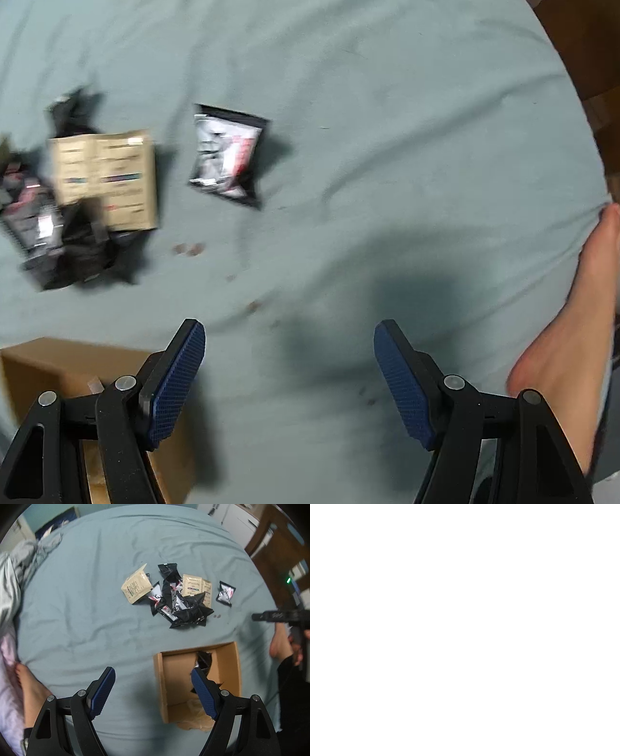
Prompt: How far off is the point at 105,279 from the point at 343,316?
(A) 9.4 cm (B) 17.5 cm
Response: (B) 17.5 cm

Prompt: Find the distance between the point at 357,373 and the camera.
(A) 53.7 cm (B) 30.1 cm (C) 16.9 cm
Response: (C) 16.9 cm

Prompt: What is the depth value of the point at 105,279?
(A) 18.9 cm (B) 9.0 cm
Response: (A) 18.9 cm

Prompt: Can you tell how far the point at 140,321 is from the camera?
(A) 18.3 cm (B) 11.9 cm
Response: (A) 18.3 cm

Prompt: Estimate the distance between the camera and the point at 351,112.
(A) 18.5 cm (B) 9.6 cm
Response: (A) 18.5 cm

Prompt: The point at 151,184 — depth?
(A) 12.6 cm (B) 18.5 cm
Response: (B) 18.5 cm

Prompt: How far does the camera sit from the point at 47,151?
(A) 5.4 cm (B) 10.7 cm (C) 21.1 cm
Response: (C) 21.1 cm

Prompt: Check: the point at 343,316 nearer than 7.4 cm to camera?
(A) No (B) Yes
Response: (A) No

